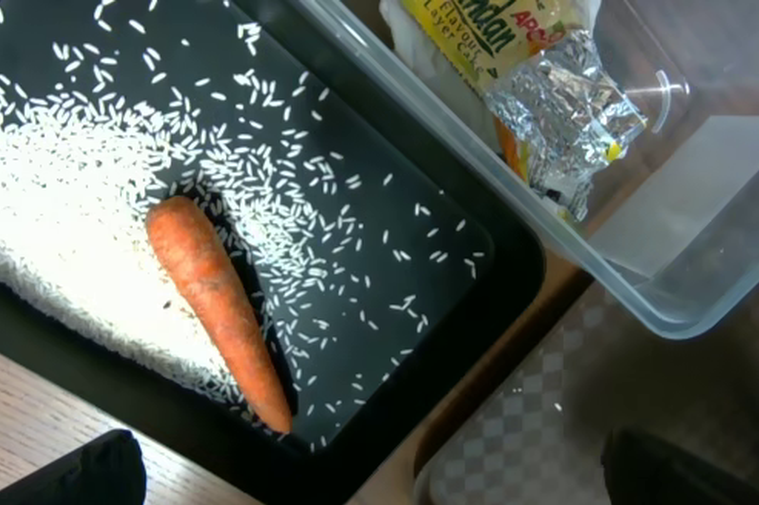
Which way should the gripper drift, right or left, to bump into the carrot?
A: left
B: right
A
Is a right pan the correct fix for the carrot being off-centre?
A: no
B: yes
A
